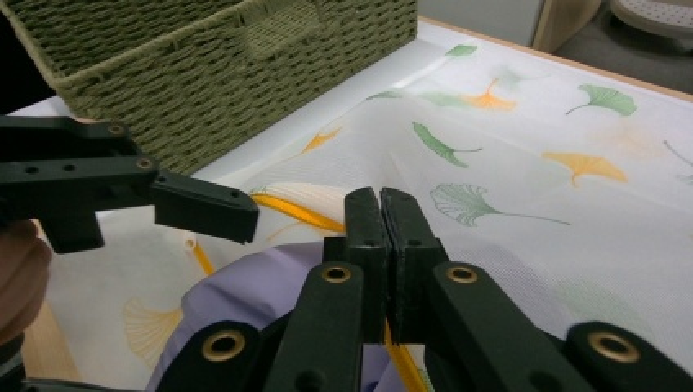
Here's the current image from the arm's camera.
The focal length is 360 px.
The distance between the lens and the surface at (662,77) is 123 cm.
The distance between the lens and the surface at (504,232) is 25 cm.
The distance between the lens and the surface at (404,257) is 8 cm.
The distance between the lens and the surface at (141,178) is 13 cm.
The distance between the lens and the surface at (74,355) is 23 cm.
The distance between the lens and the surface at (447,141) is 31 cm.
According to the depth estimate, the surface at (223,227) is 15 cm from the camera.
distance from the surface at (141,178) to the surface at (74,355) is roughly 18 cm
